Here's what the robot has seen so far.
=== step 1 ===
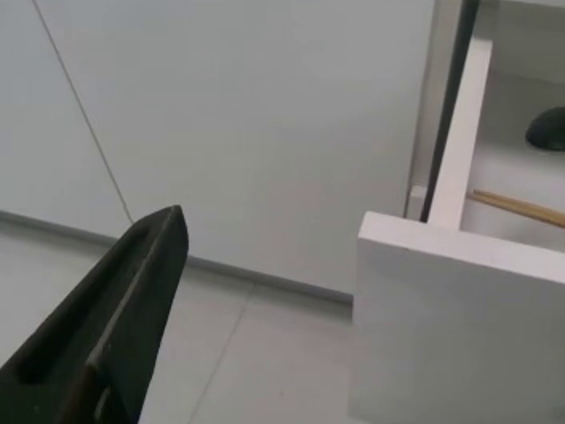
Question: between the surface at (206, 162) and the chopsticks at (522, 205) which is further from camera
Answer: surface at (206, 162)

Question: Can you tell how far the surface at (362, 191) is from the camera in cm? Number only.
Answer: 53.1

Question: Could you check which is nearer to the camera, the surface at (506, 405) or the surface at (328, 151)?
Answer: surface at (506, 405)

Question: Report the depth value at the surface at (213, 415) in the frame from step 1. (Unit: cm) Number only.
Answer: 63.6

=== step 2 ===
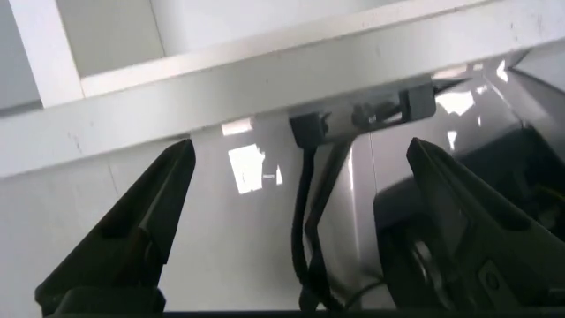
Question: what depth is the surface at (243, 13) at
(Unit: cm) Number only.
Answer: 23.4

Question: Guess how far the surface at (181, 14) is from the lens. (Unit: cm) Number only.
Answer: 23.2

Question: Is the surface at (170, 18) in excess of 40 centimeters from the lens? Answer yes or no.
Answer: no

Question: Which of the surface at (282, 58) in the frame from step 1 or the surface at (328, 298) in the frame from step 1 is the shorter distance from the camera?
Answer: surface at (282, 58) in the frame from step 1

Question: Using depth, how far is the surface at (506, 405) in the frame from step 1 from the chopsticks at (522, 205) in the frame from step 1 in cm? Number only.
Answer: 21.8

